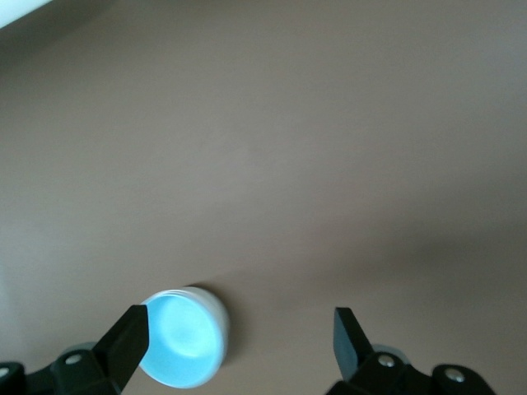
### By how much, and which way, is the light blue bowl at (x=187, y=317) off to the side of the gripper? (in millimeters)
Measured sideways from the fingers, the position of the light blue bowl at (x=187, y=317) is 89 mm to the left.

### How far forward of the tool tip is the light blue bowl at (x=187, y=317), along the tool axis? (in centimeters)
The axial distance from the jaws to the light blue bowl at (x=187, y=317) is 24 cm.

